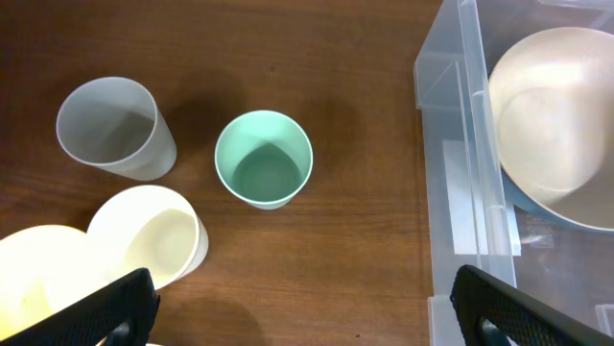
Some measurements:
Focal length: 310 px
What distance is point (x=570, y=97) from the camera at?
~353 millimeters
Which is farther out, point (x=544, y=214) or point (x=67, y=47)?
point (x=67, y=47)
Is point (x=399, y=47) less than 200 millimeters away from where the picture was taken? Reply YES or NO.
NO
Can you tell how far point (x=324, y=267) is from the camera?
~305 millimeters
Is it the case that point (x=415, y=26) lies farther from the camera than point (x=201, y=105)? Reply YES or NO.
YES
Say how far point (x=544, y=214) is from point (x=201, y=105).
~360 millimeters
